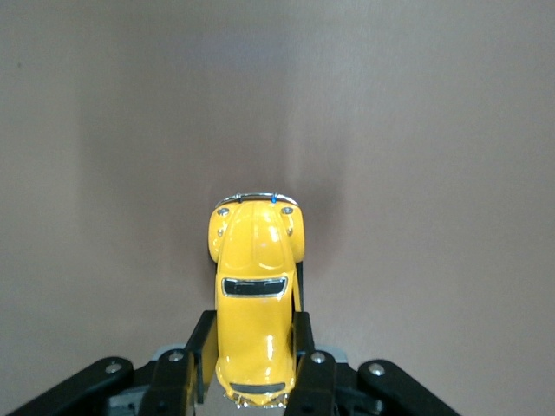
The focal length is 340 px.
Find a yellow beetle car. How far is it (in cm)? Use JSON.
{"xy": [255, 229], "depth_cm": 15.3}
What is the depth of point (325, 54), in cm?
17.2
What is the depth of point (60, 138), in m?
0.175
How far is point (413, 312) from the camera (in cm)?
18.5
